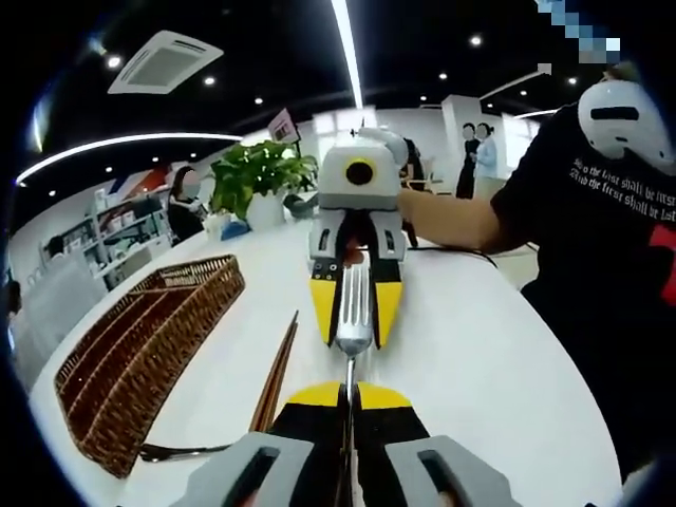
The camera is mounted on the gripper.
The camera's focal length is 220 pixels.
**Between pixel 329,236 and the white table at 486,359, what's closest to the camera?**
Pretty sure it's the white table at 486,359.

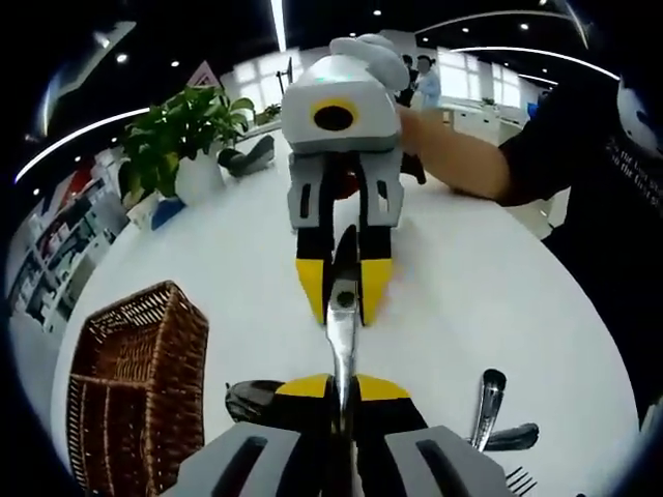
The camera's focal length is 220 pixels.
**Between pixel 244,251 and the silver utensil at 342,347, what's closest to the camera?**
Pretty sure it's the silver utensil at 342,347.

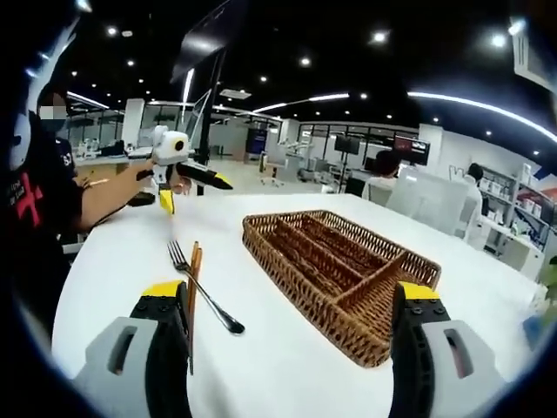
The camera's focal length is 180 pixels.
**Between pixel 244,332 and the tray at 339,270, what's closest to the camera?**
Pretty sure it's pixel 244,332.

